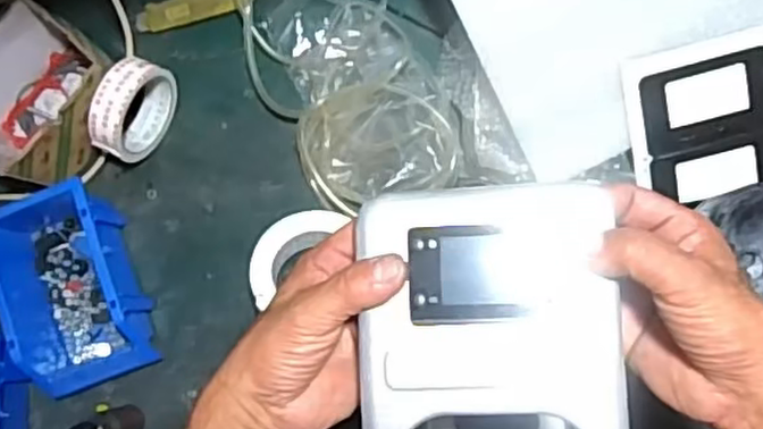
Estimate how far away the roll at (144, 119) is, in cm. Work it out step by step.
Endpoints: (154, 64), (110, 155)
True size ≈ 9.6 cm
Size in the image = √((154 − 110)² + (155 − 64)²) = 101 px
Focal length ≈ 770 px
Distance from the camera = focal length × true size ÷ size in the image = 770 × 9.6 ÷ 101 = 73.2 cm
